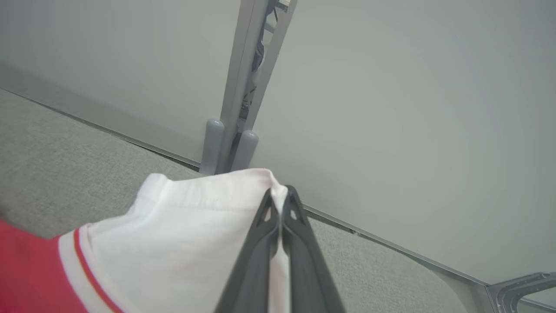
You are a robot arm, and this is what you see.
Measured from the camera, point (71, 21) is 34.6 cm away.
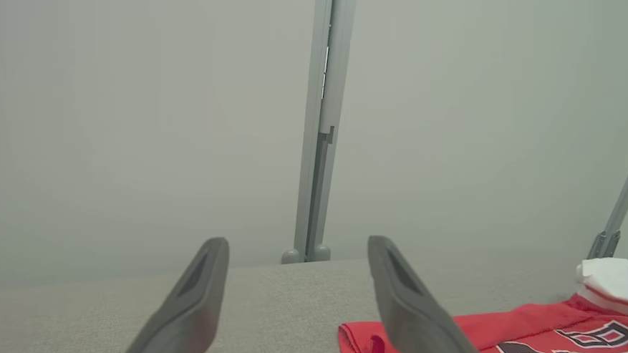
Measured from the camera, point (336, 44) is 64.1 cm away.
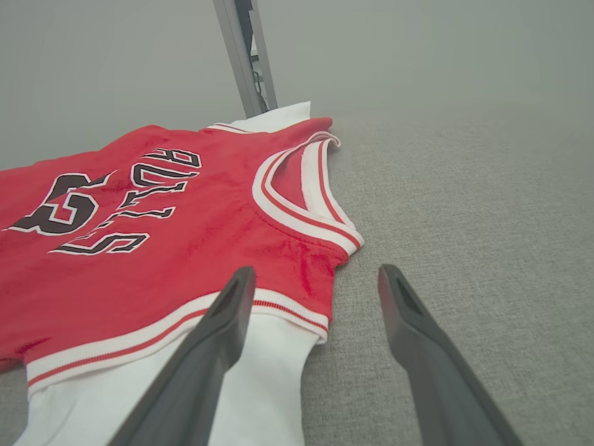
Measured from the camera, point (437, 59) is 58.7 cm away.
